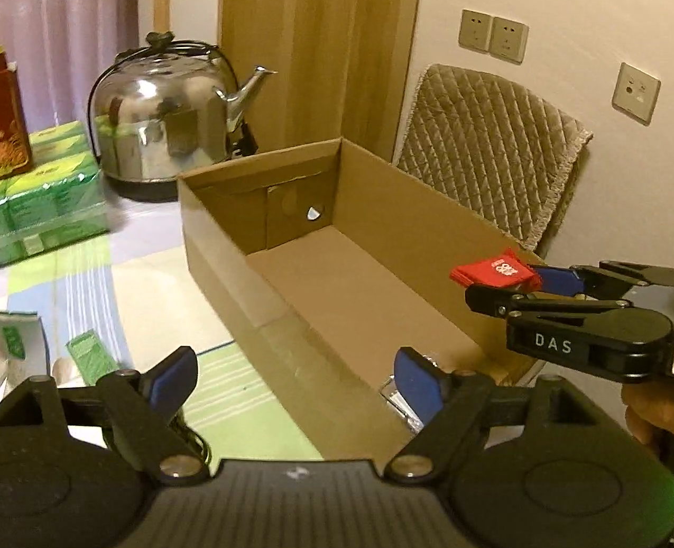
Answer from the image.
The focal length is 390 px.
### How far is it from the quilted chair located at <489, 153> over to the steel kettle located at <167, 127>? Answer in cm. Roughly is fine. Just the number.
61

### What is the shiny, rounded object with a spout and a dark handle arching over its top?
A metal kettle

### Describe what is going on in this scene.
A black gripper labelled DAS is holding a small red packet by an open box, with parts of another gripper in the foreground. The box sits on a table with a pastel patterned cloth, along with a kettle and some green packages. Behind the table are a chair with a quilted cover and a pale wall with sockets.

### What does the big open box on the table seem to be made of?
It seems to be made of brown cardboard.

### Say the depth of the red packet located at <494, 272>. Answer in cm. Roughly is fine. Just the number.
26

